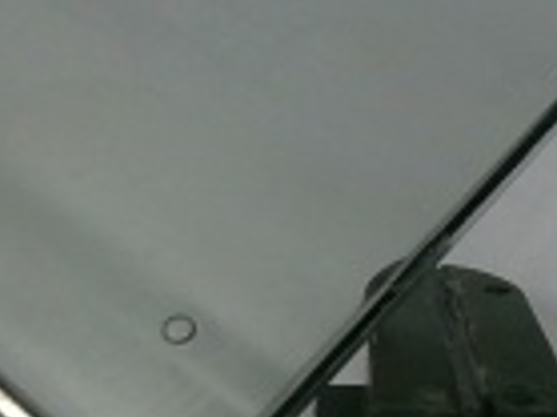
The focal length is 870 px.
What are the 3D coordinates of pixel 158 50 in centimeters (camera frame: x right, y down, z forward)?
(-1.8, -2.5, 14.2)

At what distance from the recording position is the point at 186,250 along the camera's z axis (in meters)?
0.118

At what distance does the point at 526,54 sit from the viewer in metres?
0.129

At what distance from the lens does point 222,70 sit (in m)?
0.138

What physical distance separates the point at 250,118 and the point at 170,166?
0.045 ft

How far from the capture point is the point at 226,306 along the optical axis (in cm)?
10.0

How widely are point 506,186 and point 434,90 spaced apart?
0.76 inches

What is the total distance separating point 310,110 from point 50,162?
0.131 feet

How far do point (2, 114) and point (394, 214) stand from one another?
0.215 ft

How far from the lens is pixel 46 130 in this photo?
0.456 ft

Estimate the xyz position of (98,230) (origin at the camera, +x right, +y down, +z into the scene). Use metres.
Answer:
(-0.025, 0.003, 0.124)

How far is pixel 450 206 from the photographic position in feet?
0.393

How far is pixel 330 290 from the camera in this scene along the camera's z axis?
0.324ft

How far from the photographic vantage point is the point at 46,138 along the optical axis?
13.8 cm

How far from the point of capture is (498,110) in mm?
126

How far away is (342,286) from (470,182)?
0.032 m

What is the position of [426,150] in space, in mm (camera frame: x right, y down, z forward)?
(22, -8, 125)

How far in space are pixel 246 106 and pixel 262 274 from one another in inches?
1.51
